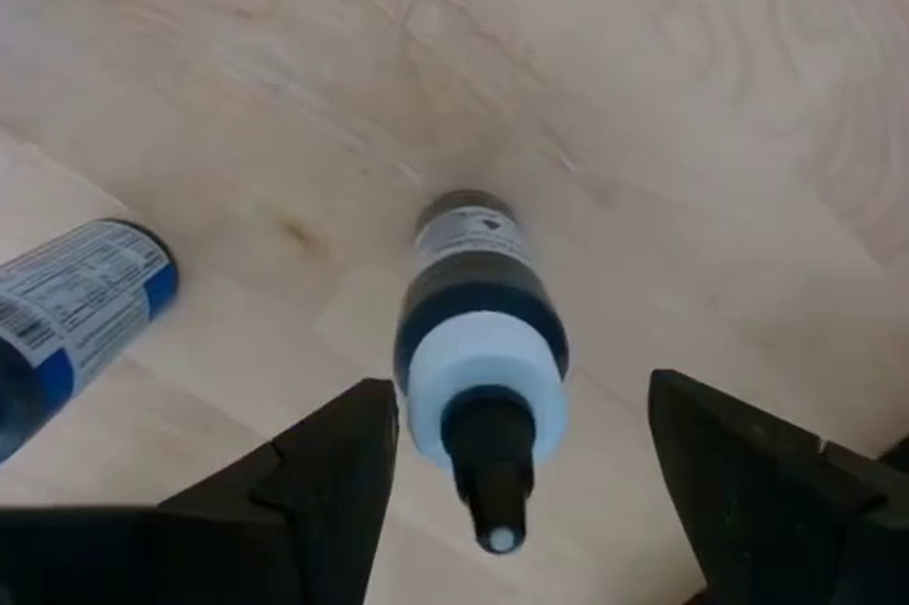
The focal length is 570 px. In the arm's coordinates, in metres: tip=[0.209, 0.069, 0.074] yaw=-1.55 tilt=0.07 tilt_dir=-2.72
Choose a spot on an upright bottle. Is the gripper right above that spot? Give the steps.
Upright bottle: pixel (477, 355)
Where the gripper would land: (525, 392)
Gap right in the picture ≈ -0.011 m
Gap up in the picture ≈ 0.016 m
Picture right, in the arm's axes = (cos(yaw), sin(yaw)) = (cos(-1.55), sin(-1.55)) = (0.021, -1.000)
Picture up, in the arm's axes = (-sin(yaw), cos(yaw)) = (1.000, 0.021)
Move = gap right × picture right + gap up × picture up = -0.011 × (0.021, -1.000) + 0.016 × (1.000, 0.021) = (0.016, 0.011) m
Target = tip + move = (0.209, 0.069) + (0.016, 0.011) = (0.225, 0.080) m
Distance to move = √(0.016² + 0.011²) = 0.019 m
Lined up (within 0.02 m)? 0.019 < 0.02, so yes
